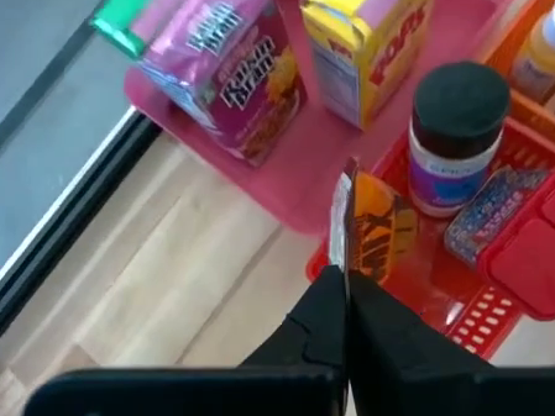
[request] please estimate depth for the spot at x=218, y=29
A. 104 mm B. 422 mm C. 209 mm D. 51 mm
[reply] C
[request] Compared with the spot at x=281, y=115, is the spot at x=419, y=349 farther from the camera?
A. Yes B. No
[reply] B
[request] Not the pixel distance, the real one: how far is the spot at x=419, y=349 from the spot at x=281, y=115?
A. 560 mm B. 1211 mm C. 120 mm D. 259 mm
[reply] D
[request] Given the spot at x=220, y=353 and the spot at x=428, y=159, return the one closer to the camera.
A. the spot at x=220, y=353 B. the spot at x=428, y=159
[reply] B
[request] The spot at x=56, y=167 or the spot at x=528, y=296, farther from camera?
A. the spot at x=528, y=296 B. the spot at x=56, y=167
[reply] B
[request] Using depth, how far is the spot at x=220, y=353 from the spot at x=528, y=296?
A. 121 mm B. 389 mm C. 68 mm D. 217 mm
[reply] D
